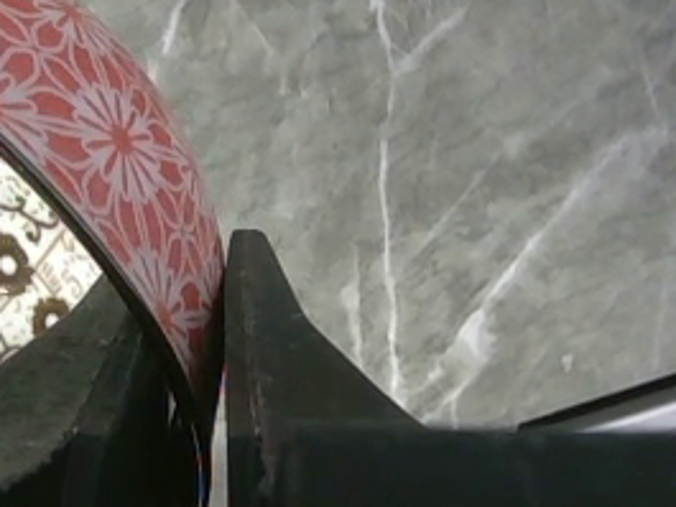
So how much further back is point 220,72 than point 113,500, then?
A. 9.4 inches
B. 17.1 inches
A
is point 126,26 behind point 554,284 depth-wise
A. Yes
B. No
B
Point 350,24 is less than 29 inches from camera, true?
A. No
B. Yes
B
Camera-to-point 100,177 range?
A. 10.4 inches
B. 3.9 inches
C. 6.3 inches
B
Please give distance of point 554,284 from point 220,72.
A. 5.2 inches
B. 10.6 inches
A
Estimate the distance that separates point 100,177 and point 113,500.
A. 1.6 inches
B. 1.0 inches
A
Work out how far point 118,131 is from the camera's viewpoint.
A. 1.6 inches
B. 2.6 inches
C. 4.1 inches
C
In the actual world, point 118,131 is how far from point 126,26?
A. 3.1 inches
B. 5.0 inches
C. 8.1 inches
C
